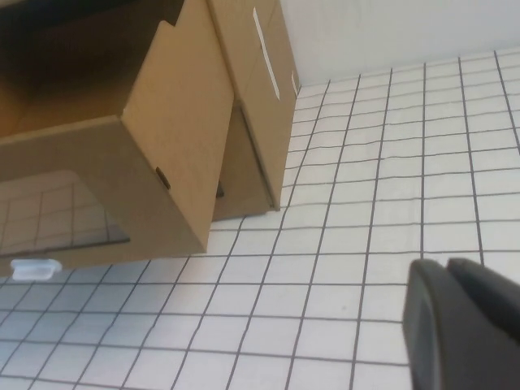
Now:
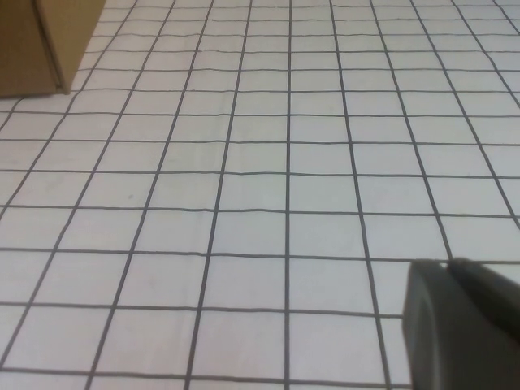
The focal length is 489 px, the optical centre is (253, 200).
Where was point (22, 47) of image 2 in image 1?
[246, 182]
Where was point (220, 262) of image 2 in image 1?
hidden
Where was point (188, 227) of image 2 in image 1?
[398, 339]
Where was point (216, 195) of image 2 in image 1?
hidden
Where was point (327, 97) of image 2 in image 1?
[514, 200]
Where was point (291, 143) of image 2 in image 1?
[483, 252]
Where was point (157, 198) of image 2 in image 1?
[366, 310]
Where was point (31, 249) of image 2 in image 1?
[275, 356]
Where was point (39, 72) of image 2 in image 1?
[258, 198]
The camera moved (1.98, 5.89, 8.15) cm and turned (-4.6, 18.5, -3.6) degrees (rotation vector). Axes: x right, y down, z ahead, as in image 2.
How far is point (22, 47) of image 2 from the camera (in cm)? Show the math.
Same point in image 1: (246, 182)
Lens distortion: small
Without the rotation = (246, 182) rotated by (4.6, -18.5, 3.6) degrees = (84, 134)
Shift in y = 134 - 47 = 87 px
Pixels from centre = 134 - 200 = -66 px
Depth = (focal length * move down - pixels from centre * move ahead) / shift = (489 * 5.89 - (-66) * 8.15) / 87 = (2880.21 - (-537.9)) / 87 = 3418.11 / 87 = 39.3 cm
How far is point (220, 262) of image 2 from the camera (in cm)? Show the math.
Same point in image 1: hidden, so can't triangulate
Depth by eye: about 28.8 cm
